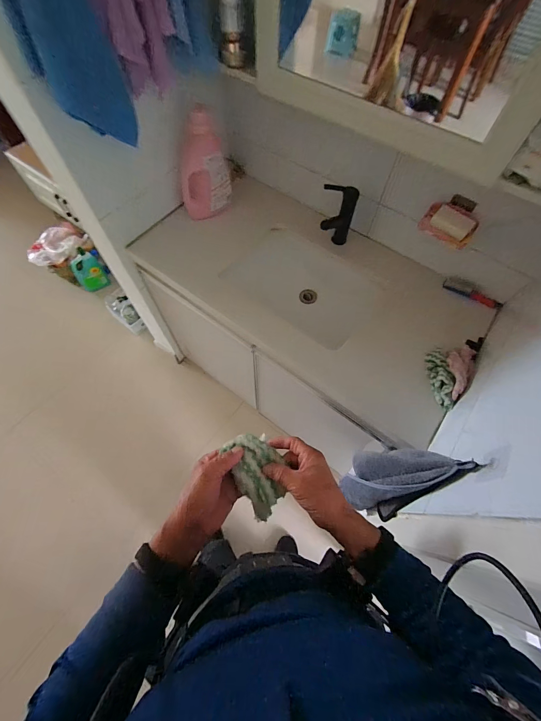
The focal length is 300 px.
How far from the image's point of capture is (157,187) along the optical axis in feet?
2.90

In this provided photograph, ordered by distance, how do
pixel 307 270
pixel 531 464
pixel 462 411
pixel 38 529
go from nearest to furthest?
pixel 531 464 < pixel 462 411 < pixel 307 270 < pixel 38 529

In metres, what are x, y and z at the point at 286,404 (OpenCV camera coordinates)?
(0.074, 0.202, 1.365)

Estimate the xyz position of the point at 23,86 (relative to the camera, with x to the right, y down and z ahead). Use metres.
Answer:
(-0.489, -0.542, 0.591)

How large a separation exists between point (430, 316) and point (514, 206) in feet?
1.04

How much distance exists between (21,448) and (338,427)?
1.82 meters

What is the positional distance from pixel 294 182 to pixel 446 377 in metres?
0.78

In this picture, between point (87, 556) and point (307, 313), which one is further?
point (87, 556)

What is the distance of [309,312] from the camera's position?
1066 mm

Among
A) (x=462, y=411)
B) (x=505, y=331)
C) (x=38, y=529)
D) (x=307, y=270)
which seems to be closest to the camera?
(x=462, y=411)

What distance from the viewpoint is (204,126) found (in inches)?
32.63

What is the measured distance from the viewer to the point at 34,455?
5.813ft

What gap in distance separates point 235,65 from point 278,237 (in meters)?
0.45

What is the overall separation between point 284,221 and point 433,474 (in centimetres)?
88.6

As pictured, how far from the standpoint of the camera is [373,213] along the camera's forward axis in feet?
3.04

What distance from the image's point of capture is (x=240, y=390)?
62.80 inches

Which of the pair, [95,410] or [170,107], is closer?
[170,107]

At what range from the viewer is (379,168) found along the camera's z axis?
2.791 ft

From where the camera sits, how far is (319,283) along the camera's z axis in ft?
3.48

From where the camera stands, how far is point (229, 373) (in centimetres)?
159.2

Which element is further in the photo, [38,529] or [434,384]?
[38,529]

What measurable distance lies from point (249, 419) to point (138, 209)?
106.1 cm

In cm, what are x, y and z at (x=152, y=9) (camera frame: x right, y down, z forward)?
(-24.3, -72.5, 61.7)
